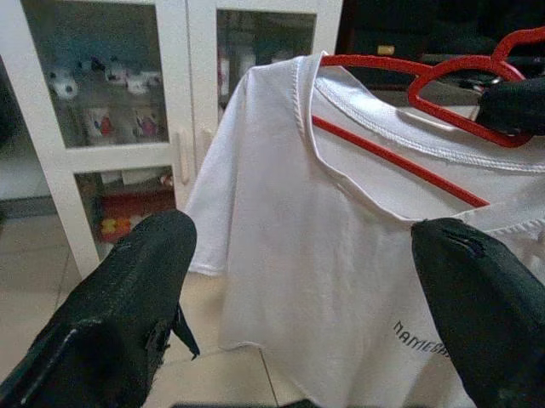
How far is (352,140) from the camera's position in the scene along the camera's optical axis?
298mm

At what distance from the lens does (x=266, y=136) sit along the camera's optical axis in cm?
35.6

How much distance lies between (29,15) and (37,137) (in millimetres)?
230

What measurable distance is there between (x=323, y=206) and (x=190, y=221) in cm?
26.1

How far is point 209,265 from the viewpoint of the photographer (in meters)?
0.473

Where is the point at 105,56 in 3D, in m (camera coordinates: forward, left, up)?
(0.806, 0.401, 0.348)

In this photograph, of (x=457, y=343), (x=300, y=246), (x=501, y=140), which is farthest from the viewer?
(x=300, y=246)

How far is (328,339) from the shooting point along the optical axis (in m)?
0.425

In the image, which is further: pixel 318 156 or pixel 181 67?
pixel 181 67

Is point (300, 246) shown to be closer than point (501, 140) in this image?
No

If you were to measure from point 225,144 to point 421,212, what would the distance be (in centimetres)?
22.3

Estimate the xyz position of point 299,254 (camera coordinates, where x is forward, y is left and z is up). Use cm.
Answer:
(40.5, -2.7, -5.8)

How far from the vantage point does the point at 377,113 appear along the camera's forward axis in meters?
0.295

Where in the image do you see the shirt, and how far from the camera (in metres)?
(315,254), 0.389 metres

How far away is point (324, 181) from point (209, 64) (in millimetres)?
550

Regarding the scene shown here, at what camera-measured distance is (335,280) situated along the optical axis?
15.21 inches

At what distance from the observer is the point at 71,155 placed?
0.767 meters

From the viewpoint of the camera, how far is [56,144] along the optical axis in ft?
2.437
